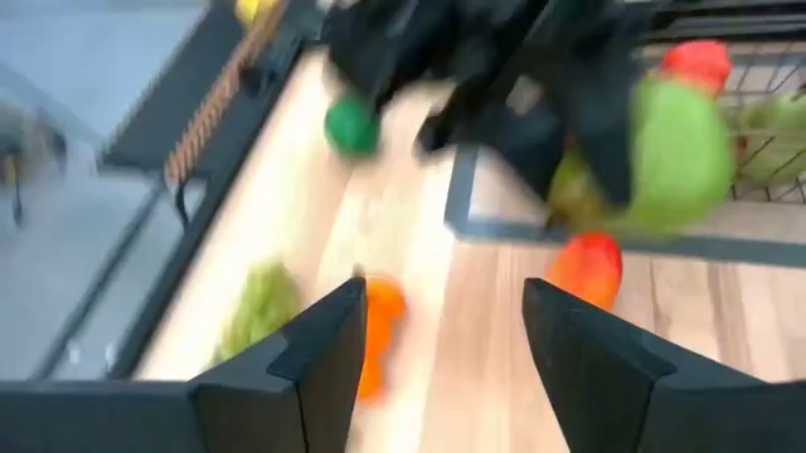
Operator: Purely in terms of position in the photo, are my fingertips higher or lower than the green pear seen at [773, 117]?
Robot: lower
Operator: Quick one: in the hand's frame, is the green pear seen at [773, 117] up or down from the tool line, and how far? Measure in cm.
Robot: 2.7 cm up
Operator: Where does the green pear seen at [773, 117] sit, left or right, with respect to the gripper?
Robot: right
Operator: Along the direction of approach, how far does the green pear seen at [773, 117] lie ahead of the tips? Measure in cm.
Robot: around 27.6 cm
